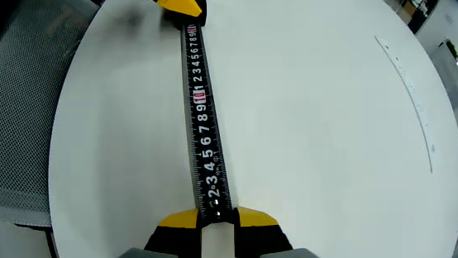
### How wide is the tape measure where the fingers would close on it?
It measures about 2.3 cm.

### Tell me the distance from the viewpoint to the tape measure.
Around 12.0 cm.

